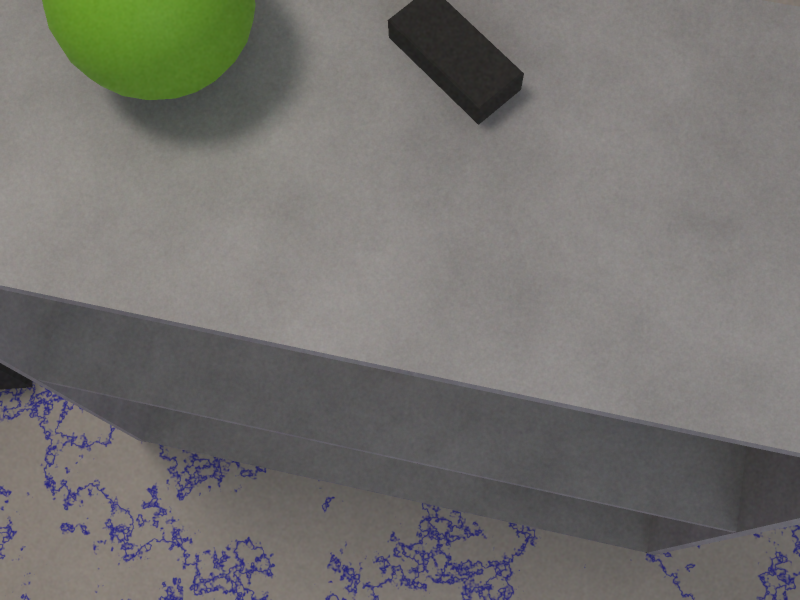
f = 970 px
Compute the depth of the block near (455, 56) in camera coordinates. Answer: ~40.4cm
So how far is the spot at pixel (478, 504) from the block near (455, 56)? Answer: ~54.6cm
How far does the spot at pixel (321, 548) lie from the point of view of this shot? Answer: ~86.7cm
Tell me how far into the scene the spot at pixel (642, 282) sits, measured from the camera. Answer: ~38.8cm
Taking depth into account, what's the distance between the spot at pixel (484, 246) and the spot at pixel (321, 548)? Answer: ~54.2cm
